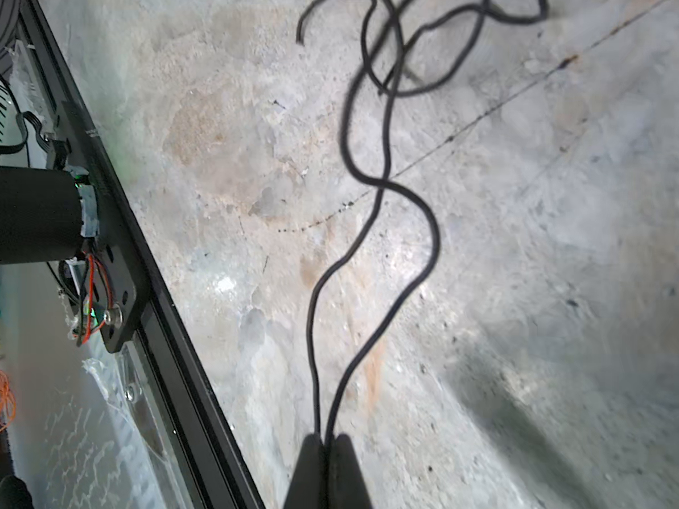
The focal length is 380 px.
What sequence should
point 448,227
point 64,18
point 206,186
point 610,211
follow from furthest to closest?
point 64,18 → point 206,186 → point 448,227 → point 610,211

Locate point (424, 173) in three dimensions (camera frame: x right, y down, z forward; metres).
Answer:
(0.027, -0.024, 0.122)

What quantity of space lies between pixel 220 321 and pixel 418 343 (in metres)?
0.11

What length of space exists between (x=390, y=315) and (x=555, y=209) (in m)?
0.06

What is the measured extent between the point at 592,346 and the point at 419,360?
0.05 m

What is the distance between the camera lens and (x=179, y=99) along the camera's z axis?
211 mm

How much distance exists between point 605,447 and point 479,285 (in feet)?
0.15

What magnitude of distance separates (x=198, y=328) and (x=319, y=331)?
0.297 feet

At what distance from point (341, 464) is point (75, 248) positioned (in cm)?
26.4

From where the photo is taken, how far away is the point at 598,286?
96mm

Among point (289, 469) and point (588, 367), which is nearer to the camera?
point (588, 367)

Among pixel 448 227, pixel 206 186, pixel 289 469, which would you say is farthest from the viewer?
pixel 206 186

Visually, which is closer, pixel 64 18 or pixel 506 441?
pixel 506 441

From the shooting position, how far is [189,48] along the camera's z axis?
0.20 metres

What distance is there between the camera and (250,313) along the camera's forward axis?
181 millimetres

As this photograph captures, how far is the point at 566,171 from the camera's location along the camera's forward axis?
0.322ft

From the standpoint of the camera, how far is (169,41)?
0.21m

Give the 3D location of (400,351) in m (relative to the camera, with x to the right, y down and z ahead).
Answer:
(0.020, 0.030, 0.132)

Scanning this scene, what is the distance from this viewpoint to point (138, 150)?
0.806 feet

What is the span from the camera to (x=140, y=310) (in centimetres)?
24.5

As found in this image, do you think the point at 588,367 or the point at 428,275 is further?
the point at 428,275

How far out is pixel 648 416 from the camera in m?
0.09

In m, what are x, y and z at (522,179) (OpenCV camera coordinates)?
(0.049, -0.019, 0.105)
